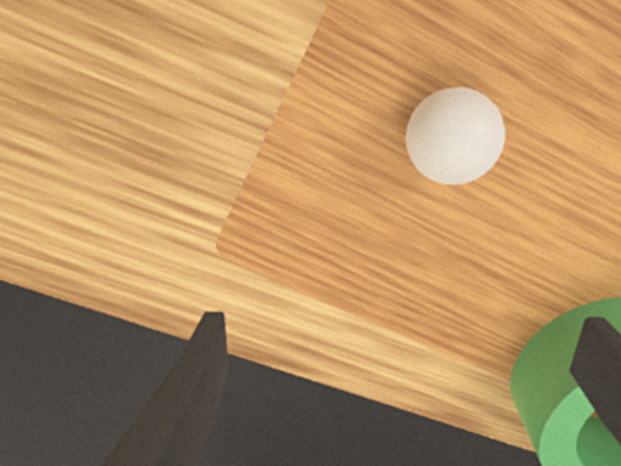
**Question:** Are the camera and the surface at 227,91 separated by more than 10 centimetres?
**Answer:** Yes.

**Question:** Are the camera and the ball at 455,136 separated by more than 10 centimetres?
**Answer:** Yes.

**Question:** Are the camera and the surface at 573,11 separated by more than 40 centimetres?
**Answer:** No.

